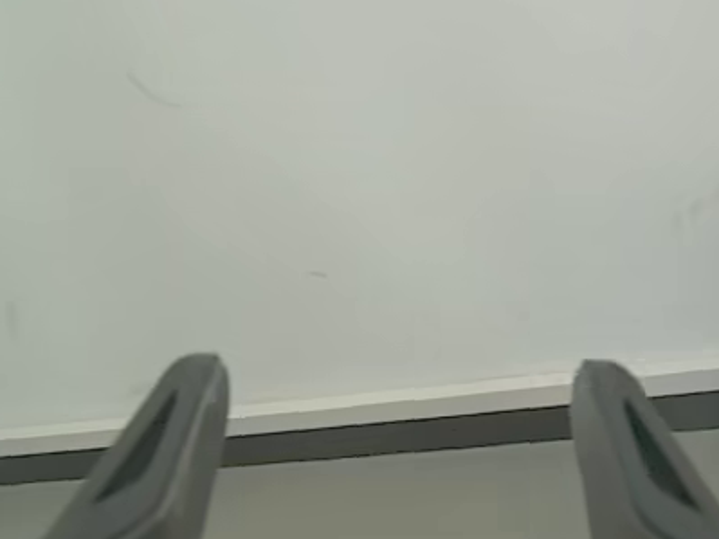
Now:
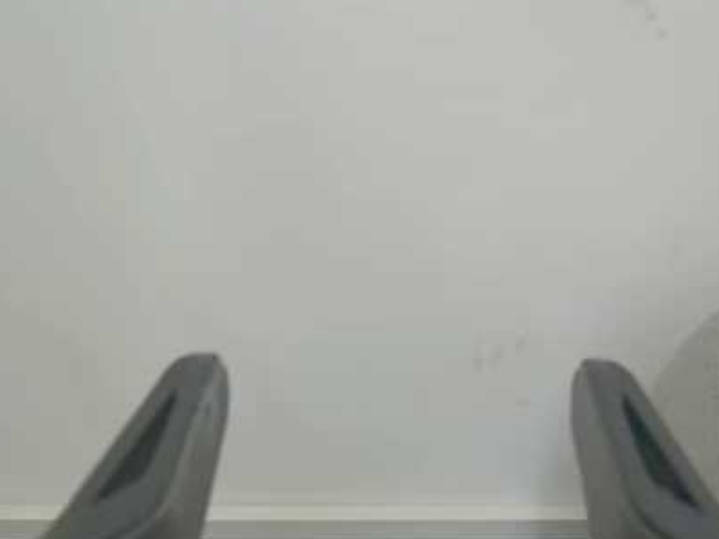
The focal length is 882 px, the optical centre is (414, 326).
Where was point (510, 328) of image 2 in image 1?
[708, 181]
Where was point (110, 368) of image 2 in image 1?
[349, 269]
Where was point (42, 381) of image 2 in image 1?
[293, 288]
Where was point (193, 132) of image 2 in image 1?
[399, 44]
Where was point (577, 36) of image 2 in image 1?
out of view
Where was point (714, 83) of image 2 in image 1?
out of view
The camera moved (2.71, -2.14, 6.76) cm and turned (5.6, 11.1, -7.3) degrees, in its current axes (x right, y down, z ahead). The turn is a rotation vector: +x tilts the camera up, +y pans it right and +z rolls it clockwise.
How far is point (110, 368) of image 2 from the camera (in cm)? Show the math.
Match in image 1: (349, 269)
Lens distortion: small
Without the rotation = (349, 269) rotated by (-5.6, -11.1, 7.3) degrees = (176, 336)
Disparity in x = 176 - 110 = 66 px
Pixels from centre = 176 - 414 = -238 px
Depth = (focal length * move right - pixels from centre * move ahead) / disparity = (882 * 2.71 - (-238) * 6.76) / 66 = (2390.22 - (-1608.88)) / 66 = 3999.1 / 66 = 60.6 cm
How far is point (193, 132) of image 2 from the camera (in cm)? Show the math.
Match in image 1: (399, 44)
Lens distortion: small
Without the rotation = (399, 44) rotated by (-5.6, -11.1, 7.3) degrees = (259, 122)
Disparity in x = 259 - 193 = 66 px
Pixels from centre = 259 - 414 = -155 px
Depth = (focal length * move right - pixels from centre * move ahead) / disparity = (882 * 2.71 - (-155) * 6.76) / 66 = (2390.22 - (-1047.8)) / 66 = 3438.02 / 66 = 52.1 cm
